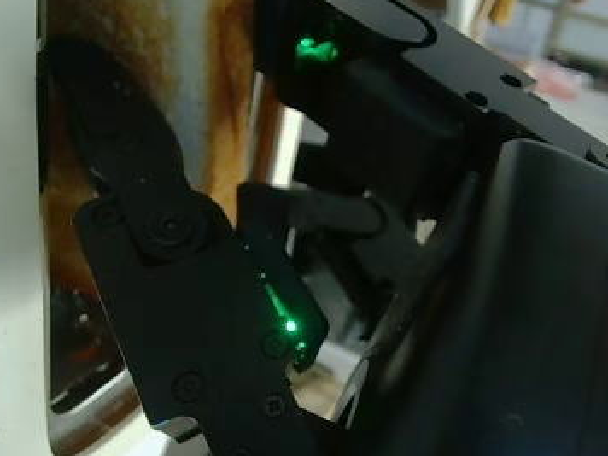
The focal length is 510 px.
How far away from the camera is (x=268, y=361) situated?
0.233 feet

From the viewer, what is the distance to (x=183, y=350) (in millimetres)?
73

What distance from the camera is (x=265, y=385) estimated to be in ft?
0.23

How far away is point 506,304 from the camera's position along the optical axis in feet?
0.19

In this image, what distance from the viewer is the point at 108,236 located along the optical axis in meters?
0.08

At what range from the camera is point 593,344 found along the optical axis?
0.06 metres

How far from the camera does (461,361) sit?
5.6cm

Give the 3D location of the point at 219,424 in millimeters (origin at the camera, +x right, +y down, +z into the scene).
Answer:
(-11, 26, 69)

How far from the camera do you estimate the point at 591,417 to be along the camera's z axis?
0.172ft

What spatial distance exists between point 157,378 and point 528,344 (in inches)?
1.93

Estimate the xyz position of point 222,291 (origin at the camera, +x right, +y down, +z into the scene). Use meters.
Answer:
(-0.012, 0.009, 0.075)

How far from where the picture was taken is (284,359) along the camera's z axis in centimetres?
7.1

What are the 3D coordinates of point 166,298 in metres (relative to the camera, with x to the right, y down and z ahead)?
(-0.020, 0.010, 0.075)

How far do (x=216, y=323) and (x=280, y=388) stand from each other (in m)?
0.01
